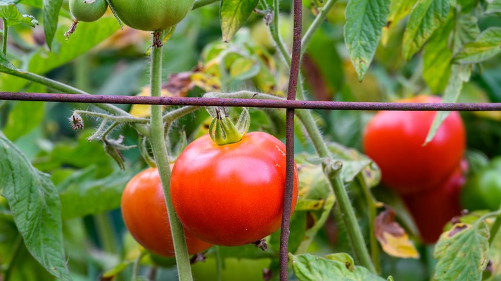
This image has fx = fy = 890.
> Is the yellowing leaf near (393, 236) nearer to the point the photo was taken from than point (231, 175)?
no
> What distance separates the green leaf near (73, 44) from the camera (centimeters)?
66.6 cm
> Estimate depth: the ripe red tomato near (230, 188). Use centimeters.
49.3 cm
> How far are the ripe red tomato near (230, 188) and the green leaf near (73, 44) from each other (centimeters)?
23.4 cm
